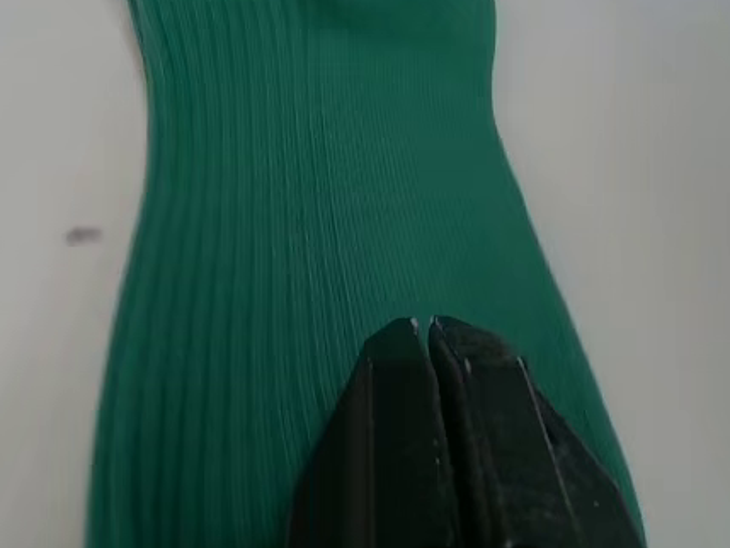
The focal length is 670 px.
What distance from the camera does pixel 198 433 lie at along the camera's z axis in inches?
3.52

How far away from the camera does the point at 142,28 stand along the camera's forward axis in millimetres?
146

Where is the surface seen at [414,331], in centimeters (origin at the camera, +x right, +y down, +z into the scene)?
(0.6, 0.7, 8.2)

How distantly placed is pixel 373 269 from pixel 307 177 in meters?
0.024

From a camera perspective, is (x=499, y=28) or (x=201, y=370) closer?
(x=201, y=370)

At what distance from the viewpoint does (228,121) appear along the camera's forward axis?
129mm

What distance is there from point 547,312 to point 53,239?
9.2 cm

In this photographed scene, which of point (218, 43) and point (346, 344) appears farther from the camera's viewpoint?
point (218, 43)

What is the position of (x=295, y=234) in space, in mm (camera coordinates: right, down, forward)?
(-12, -7, 115)

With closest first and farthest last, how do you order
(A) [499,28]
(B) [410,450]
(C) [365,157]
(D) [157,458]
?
(B) [410,450], (D) [157,458], (C) [365,157], (A) [499,28]

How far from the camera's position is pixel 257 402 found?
93 mm

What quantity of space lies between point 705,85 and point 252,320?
0.500 feet

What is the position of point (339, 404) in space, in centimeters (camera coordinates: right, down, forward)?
(-0.3, 1.4, 7.2)

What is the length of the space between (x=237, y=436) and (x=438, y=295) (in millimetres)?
41

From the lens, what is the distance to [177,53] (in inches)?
5.44

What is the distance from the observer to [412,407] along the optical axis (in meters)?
0.068

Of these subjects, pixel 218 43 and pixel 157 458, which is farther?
pixel 218 43

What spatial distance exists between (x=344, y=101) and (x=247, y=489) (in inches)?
3.24

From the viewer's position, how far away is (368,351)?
0.077m

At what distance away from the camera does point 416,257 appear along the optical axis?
11.7 centimetres

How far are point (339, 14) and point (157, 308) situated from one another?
0.083 m

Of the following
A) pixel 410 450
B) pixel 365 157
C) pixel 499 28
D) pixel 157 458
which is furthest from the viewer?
pixel 499 28

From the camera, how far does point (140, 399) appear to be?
0.309ft
